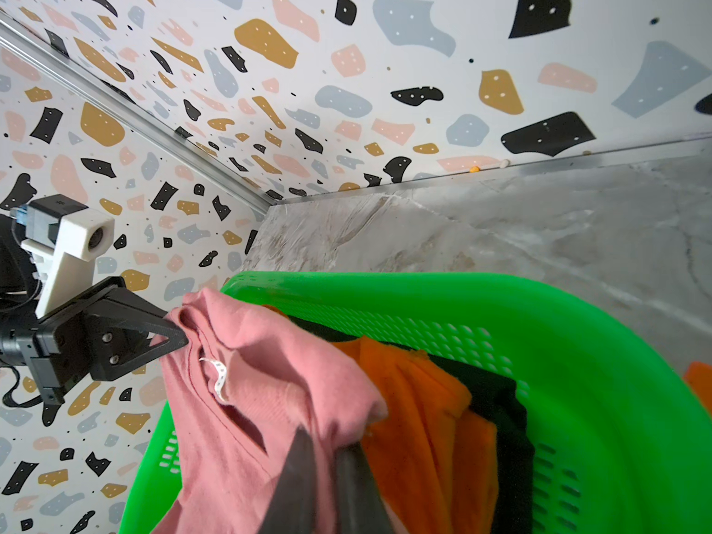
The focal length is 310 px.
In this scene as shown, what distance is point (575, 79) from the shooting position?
0.203m

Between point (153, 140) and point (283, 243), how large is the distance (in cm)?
29.7

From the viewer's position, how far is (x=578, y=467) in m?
0.144

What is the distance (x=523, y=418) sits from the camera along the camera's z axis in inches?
6.23

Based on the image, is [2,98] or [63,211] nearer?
[63,211]

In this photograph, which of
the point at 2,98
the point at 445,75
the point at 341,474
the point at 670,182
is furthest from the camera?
the point at 2,98

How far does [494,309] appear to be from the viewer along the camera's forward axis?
0.404ft

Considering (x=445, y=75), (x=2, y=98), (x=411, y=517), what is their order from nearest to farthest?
1. (x=411, y=517)
2. (x=445, y=75)
3. (x=2, y=98)

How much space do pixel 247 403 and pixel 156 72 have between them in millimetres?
439

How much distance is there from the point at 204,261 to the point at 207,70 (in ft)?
1.199

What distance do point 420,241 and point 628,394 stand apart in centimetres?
21.0

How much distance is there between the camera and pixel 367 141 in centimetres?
34.0

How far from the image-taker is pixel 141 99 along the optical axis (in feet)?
1.519

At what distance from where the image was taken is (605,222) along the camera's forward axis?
199 millimetres

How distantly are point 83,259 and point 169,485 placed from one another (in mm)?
225

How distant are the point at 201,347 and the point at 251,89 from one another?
26.5 centimetres

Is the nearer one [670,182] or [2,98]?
[670,182]

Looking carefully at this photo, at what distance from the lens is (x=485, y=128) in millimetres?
263

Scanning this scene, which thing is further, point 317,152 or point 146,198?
point 146,198

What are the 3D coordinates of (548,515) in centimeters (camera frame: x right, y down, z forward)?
(8.6, 10.4, 14.8)

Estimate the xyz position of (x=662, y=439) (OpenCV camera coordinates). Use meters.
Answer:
(0.074, 0.039, 0.083)

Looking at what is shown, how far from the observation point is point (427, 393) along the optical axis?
0.502 ft

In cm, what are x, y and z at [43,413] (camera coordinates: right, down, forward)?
(-53.0, 23.2, 47.3)
